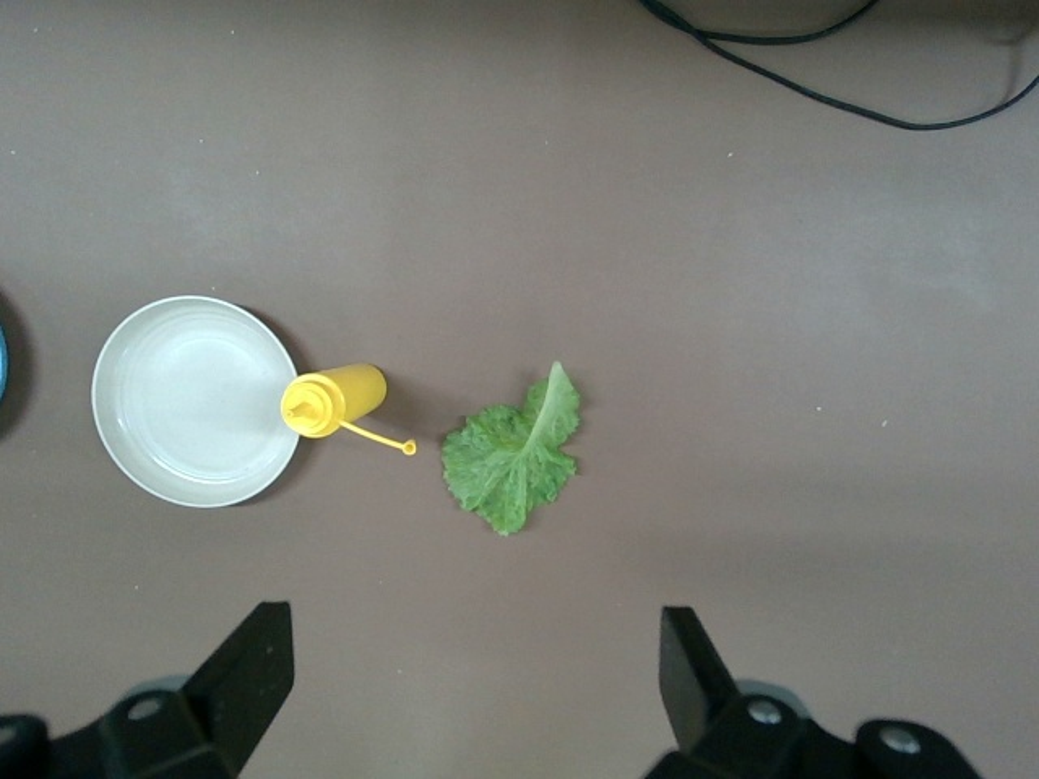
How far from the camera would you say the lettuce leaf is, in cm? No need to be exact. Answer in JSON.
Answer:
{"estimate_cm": 59}
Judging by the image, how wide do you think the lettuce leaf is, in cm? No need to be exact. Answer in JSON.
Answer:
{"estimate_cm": 14}
